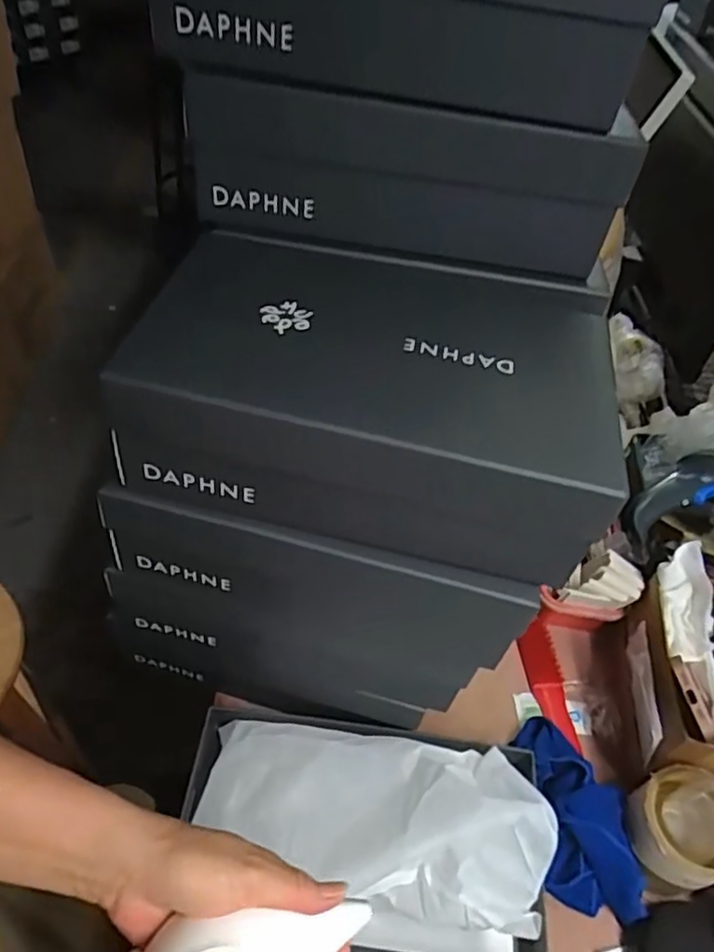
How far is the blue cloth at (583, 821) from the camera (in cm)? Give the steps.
Opposite edges: (545, 718), (590, 917)
Physical span ≈ 18.6 cm
Span in the image = √((590 - 545)² + (917 - 718)²) = 204 px
Focal length ≈ 660 px
Distance = focal length × physical span / span in the image = 660 × 18.6 / 204 = 60.2 cm
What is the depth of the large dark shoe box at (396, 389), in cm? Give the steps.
Opposite edges: (102, 372), (622, 453)
Physical span ≈ 36.6 cm
Span in the image = √((622 - 102)² + (453 - 372)²) = 526 px
Distance = focal length × physical span / span in the image = 660 × 36.6 / 526 = 45.9 cm
